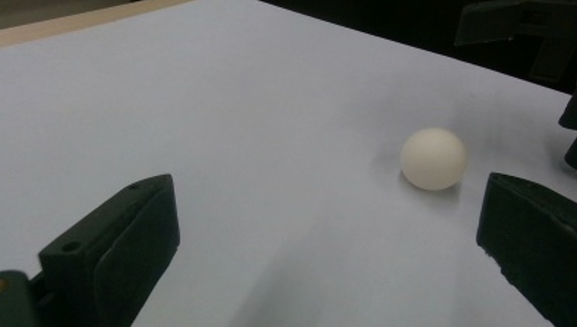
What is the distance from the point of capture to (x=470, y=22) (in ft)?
0.67

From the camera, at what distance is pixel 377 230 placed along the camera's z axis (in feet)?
0.61

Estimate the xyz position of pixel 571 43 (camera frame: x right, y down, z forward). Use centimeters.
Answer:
(18.6, -7.9, 20.4)

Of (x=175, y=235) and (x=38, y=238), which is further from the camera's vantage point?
(x=38, y=238)

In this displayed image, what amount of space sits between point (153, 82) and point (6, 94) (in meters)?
0.10

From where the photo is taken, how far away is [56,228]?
0.547ft

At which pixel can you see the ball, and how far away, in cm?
(432, 160), 19.0 cm

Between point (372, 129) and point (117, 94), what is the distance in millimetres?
211

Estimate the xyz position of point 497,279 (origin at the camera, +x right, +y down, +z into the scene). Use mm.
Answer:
(115, 63, 170)

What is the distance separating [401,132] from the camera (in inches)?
10.36

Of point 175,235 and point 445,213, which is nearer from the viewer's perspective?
point 175,235

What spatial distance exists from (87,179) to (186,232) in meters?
0.07

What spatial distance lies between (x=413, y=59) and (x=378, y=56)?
0.04 m

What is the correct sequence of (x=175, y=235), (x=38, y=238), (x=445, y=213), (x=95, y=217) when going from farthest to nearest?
1. (x=445, y=213)
2. (x=38, y=238)
3. (x=175, y=235)
4. (x=95, y=217)

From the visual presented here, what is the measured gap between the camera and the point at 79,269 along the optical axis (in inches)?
2.17

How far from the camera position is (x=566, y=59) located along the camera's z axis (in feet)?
0.69

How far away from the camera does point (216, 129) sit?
0.24 metres

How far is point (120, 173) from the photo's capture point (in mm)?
200
